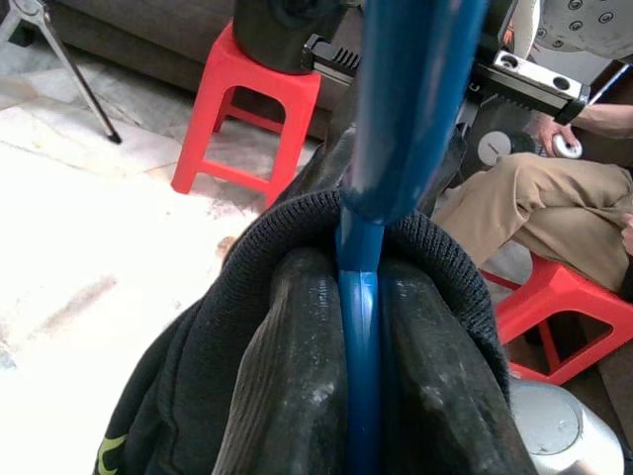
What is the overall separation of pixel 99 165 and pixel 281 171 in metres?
0.509

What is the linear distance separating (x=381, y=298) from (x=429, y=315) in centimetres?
1.0

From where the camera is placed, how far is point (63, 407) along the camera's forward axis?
0.738 metres

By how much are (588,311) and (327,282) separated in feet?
3.401

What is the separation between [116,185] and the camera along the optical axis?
3.566 feet

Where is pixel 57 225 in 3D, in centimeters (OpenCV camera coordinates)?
(-63.2, -3.1, 95.0)

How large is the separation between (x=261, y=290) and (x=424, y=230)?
0.040 metres

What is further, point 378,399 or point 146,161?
point 146,161

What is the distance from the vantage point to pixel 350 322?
0.070 m

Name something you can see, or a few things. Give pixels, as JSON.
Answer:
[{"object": "red plastic stool", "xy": [251, 124]}]

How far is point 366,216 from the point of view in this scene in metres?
0.063

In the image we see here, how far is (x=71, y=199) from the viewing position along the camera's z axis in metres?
1.006

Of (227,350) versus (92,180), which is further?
(92,180)

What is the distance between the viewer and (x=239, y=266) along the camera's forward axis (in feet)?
0.307

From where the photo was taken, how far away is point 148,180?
1143mm

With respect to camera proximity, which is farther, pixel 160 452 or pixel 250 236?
pixel 160 452

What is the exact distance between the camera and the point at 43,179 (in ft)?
3.311

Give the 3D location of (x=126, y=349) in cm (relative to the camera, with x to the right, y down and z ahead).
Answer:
(-41.3, 23.7, 84.1)
